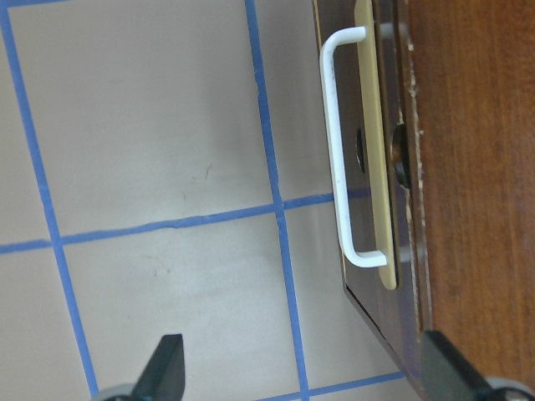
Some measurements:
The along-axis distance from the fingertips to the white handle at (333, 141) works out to 12.2 cm.
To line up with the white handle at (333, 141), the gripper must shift right.
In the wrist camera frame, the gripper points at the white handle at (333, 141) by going up.
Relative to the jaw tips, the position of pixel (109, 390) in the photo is lower.
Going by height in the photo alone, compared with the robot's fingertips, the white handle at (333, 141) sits higher.
